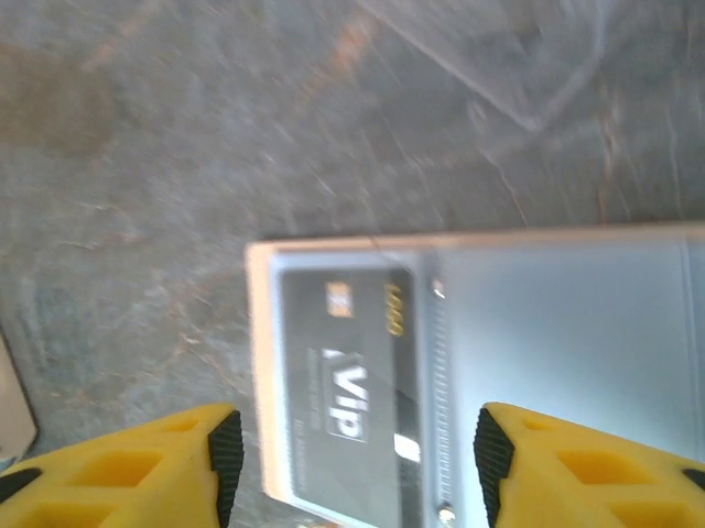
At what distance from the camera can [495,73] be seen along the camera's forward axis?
0.12 m

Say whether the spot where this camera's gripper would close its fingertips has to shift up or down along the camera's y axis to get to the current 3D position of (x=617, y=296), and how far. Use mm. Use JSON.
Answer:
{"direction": "up", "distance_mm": 27}

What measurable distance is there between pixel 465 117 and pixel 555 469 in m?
0.10

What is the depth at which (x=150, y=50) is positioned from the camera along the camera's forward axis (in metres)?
0.21

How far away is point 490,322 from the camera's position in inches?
4.64

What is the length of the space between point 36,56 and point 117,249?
5.95 inches

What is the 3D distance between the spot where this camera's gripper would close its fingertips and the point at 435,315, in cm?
4.4

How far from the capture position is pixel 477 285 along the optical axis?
0.12m

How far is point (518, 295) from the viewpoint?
0.373 ft

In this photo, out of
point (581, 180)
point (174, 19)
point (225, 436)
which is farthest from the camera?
point (174, 19)

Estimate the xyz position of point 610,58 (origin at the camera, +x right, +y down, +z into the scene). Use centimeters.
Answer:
(6.2, -4.9, 10.4)

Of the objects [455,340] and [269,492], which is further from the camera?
[269,492]

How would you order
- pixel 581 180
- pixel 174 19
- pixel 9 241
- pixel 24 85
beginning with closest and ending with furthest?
pixel 581 180
pixel 174 19
pixel 24 85
pixel 9 241

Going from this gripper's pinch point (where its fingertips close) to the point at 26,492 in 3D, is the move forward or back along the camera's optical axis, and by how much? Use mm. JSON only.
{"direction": "back", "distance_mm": 35}

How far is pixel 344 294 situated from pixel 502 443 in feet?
0.25

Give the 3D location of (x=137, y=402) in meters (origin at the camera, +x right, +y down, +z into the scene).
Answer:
(-0.123, 0.079, 0.239)

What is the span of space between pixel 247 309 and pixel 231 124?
0.08m

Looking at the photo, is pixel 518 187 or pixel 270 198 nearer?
pixel 518 187

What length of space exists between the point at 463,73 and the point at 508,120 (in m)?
0.02

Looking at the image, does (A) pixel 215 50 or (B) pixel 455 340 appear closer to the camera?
(B) pixel 455 340

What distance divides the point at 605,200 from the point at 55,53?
313mm

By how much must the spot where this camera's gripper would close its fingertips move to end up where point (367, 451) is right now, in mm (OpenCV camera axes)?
(3, 28, 49)

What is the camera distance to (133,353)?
0.24 meters

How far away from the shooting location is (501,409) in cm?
8.5

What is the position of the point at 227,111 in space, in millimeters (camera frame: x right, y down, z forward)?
(-55, -63, 181)

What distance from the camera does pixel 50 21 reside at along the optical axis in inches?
10.35

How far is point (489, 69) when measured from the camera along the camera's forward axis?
120 millimetres
